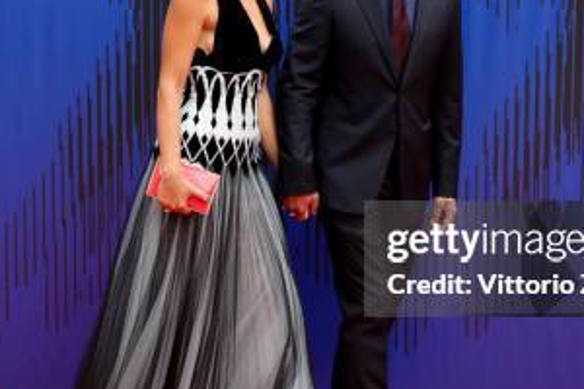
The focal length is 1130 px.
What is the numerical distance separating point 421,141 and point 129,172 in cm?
108

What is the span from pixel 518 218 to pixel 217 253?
1.14 meters

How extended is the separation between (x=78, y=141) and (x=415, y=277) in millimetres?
1227

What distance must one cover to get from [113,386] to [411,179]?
3.38 ft

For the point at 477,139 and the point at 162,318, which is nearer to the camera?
the point at 162,318

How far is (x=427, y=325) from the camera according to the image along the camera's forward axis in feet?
12.7

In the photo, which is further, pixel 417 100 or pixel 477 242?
pixel 477 242

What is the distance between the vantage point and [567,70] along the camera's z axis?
3723 mm

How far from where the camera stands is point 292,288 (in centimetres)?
332

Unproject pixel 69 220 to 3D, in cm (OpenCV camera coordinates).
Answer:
(-76, 9, 386)

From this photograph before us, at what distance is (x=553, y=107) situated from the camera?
3.74 metres

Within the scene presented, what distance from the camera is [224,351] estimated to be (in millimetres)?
3229

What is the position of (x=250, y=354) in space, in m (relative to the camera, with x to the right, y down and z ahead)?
(-0.12, 0.45, 3.25)

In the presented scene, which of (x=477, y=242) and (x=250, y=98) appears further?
(x=477, y=242)

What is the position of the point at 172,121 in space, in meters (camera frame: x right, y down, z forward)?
(-0.33, -0.20, 3.13)

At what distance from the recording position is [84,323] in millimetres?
3920

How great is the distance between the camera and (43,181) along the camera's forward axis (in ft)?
12.6

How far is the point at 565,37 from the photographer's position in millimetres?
3708

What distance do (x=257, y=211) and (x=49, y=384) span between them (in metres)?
1.18

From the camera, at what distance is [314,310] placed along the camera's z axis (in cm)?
388

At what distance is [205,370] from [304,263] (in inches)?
29.7
